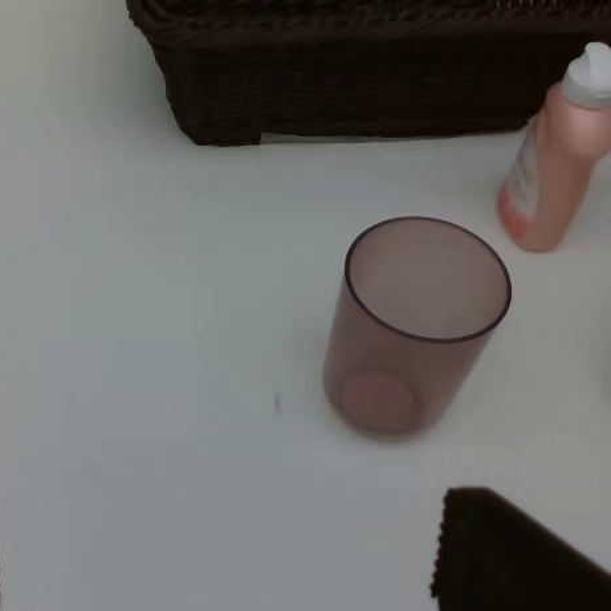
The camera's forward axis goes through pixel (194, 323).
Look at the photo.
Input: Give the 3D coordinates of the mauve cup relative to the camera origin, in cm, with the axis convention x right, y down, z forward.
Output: 10.7, -1.1, 37.7
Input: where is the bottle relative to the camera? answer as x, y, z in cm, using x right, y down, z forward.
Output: 19.3, -9.6, 41.9
